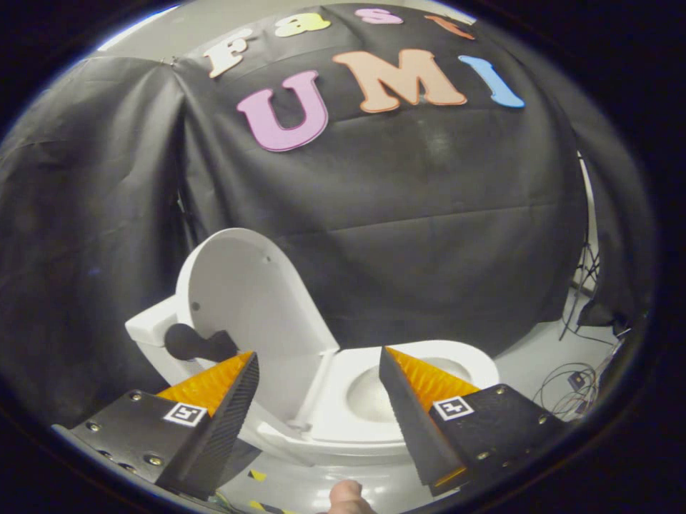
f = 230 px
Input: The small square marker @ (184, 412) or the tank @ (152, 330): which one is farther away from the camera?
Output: The tank sits farther back.
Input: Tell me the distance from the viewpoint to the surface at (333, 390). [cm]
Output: Approximately 39.0cm.
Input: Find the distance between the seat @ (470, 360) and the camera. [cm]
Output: Looks like 39.9cm.
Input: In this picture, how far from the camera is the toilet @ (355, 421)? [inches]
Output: Its depth is about 11.6in.
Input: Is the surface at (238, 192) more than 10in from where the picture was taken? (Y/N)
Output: Y.
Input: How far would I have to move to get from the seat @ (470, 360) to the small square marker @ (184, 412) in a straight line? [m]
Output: That's roughly 0.514m.
